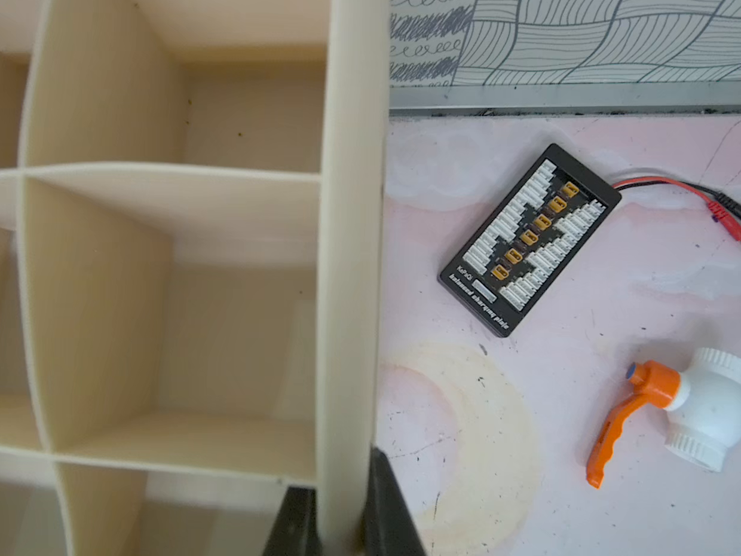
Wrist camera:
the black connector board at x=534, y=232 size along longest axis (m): 0.14
